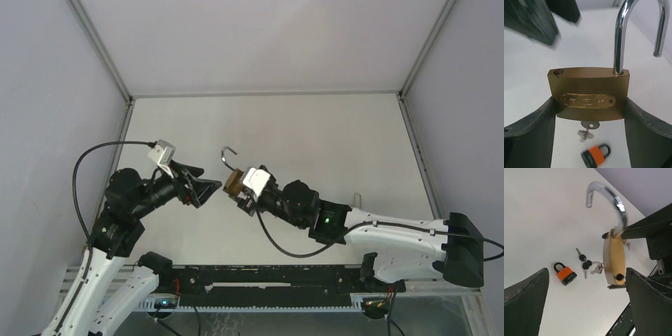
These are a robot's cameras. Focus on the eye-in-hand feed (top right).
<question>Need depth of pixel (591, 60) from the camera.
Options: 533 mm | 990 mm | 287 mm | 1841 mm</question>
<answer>533 mm</answer>
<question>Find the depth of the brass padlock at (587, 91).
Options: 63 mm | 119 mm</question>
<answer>119 mm</answer>
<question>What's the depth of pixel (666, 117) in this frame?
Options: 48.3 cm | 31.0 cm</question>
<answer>48.3 cm</answer>
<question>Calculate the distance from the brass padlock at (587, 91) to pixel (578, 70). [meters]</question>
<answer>0.021 m.</answer>
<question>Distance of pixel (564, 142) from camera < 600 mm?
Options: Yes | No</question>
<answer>Yes</answer>
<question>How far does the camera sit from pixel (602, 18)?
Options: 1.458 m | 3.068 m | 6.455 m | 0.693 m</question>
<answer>0.693 m</answer>
